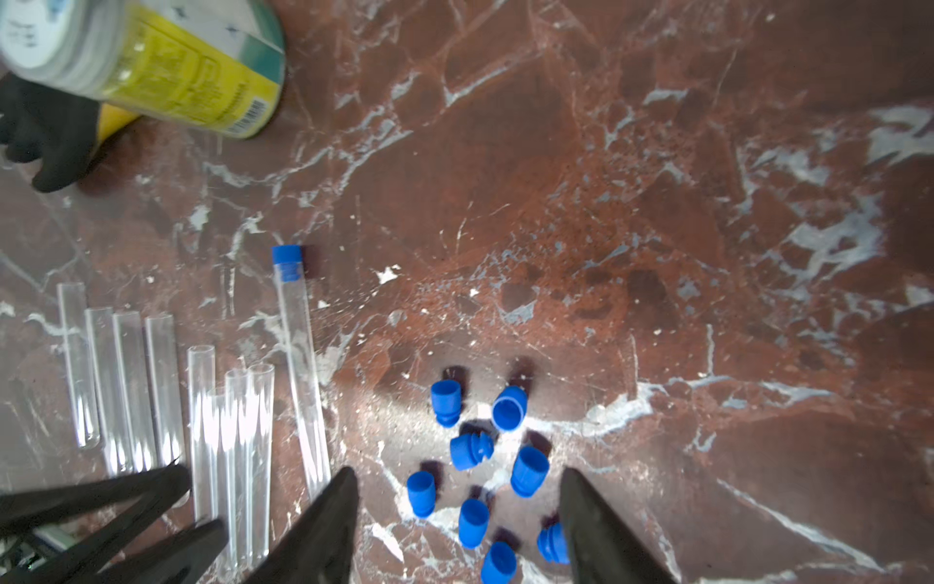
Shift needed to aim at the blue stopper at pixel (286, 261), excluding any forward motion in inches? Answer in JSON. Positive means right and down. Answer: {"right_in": -4.0, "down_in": -0.7}
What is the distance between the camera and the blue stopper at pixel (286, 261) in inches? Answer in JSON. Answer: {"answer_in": 7.7}
